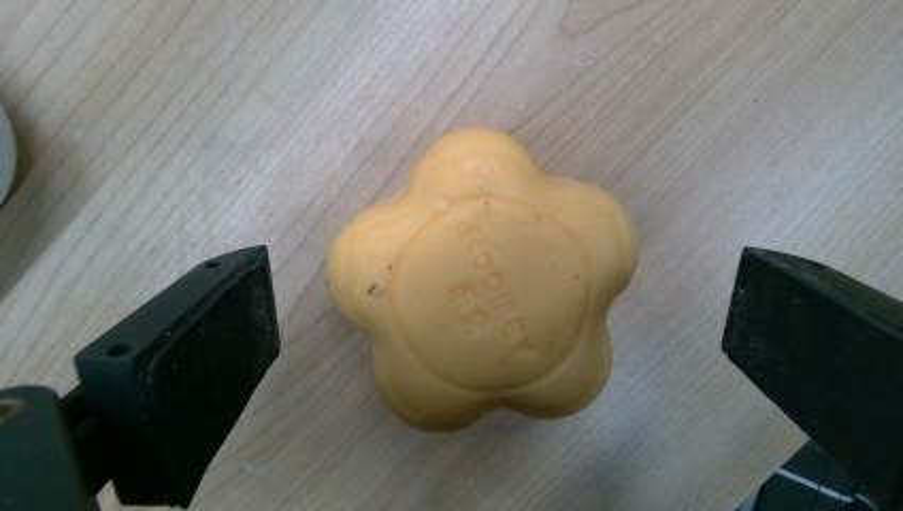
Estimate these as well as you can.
Tell me the distance from the viewpoint to the yellow flower-shaped soap. No need to be exact.

~9 cm

To grasp the yellow flower-shaped soap, what opening width is needed? No need to be exact.

~6 cm

